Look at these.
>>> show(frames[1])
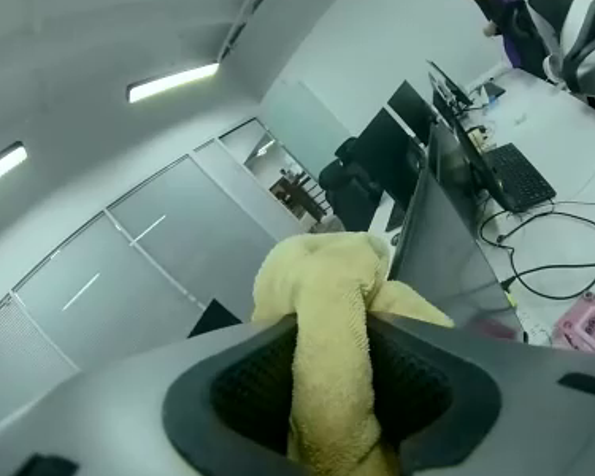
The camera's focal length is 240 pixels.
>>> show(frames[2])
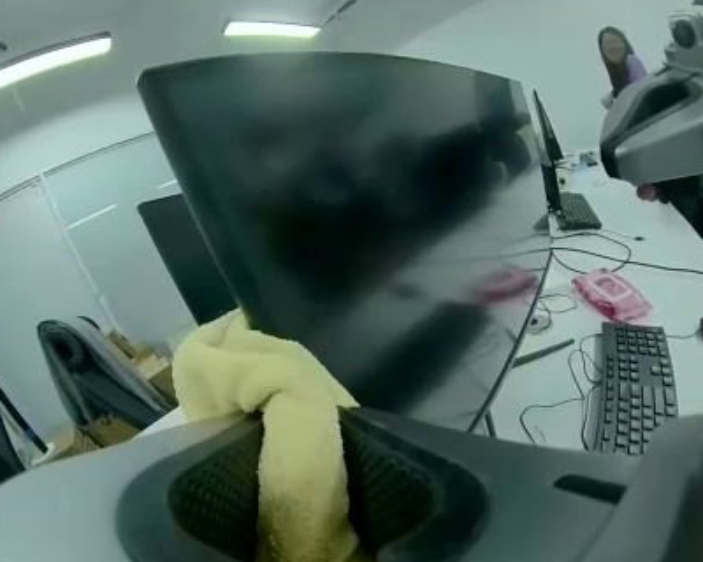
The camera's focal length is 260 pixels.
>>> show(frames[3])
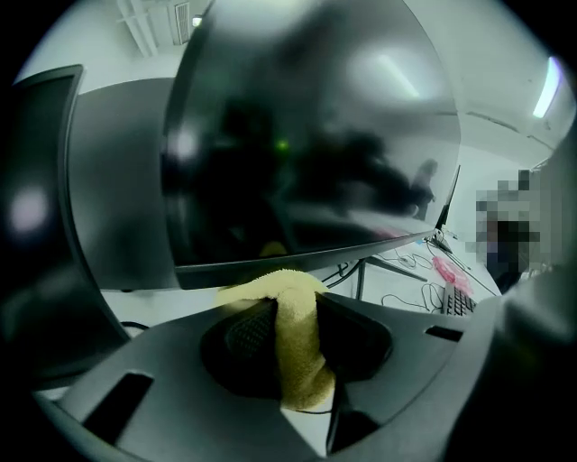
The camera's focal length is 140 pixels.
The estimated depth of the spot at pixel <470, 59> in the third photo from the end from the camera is 1.9 metres.
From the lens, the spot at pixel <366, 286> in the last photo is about 0.2 metres away.
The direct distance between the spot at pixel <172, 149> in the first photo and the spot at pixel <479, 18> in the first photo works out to 4.0 metres.
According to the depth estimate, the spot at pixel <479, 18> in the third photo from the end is 1.5 metres from the camera.
